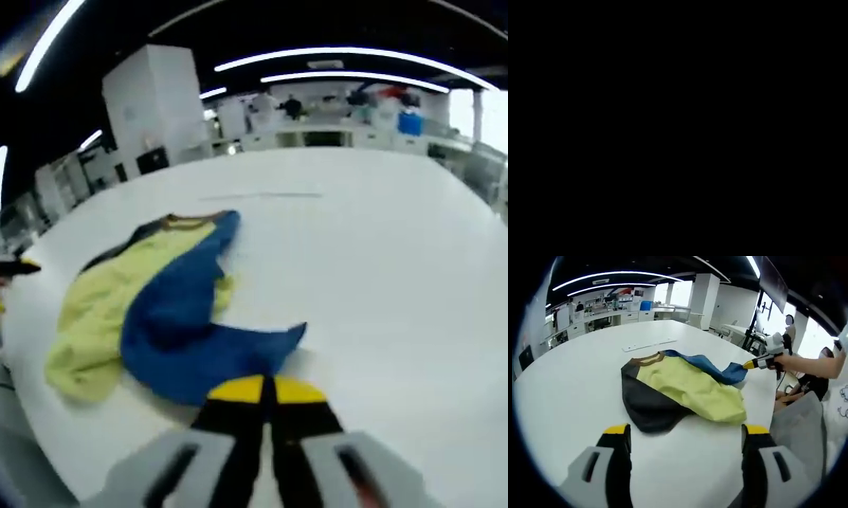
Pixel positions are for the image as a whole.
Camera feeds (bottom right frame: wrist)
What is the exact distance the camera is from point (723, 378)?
331mm

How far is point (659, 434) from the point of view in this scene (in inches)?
7.64

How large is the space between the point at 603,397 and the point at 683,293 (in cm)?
647.4

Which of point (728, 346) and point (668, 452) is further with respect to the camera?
point (728, 346)

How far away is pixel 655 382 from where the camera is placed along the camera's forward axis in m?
0.29

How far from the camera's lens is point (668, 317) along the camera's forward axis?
2.77 metres

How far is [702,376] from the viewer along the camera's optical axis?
1.058 ft

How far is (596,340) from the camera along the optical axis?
0.49 metres

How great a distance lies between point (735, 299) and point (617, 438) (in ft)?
18.39

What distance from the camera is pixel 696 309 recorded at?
3.89 metres

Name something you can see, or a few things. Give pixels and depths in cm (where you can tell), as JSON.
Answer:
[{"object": "thin flat template", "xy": [649, 344], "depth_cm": 50.6}, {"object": "windows", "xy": [775, 318]}, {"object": "white table", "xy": [575, 376]}]

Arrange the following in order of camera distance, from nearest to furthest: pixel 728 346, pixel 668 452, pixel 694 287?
pixel 668 452, pixel 728 346, pixel 694 287

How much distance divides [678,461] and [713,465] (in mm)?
66

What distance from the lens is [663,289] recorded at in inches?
199.67

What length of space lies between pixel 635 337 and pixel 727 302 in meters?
5.24

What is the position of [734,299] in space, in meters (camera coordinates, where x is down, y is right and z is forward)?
(-3.637, 2.235, 3.656)

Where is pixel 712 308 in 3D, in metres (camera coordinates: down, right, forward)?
(-3.048, 1.176, 3.951)

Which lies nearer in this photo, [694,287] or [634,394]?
[634,394]
